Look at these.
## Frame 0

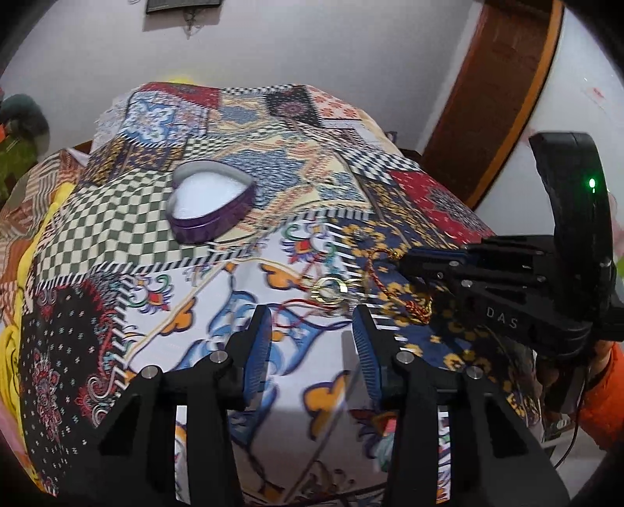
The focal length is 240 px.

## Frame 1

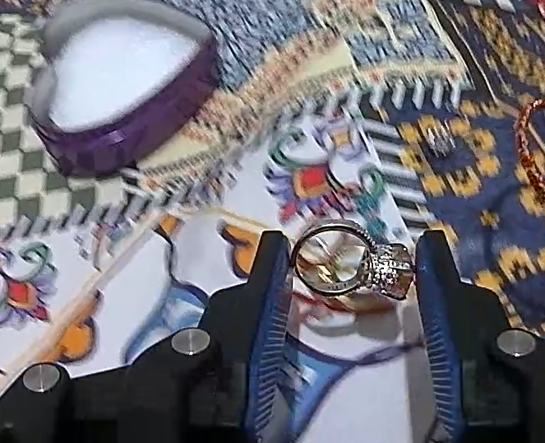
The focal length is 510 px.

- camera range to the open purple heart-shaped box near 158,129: 0.236 m
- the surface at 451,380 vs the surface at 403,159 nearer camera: The surface at 451,380
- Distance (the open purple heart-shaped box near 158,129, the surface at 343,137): 0.093 m
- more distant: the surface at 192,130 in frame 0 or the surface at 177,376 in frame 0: The surface at 192,130 in frame 0
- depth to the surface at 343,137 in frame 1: 0.195 m
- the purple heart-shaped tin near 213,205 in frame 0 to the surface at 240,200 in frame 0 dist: 0.028 m
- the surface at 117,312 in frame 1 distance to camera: 0.191 m
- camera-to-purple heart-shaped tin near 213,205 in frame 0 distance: 0.224 m
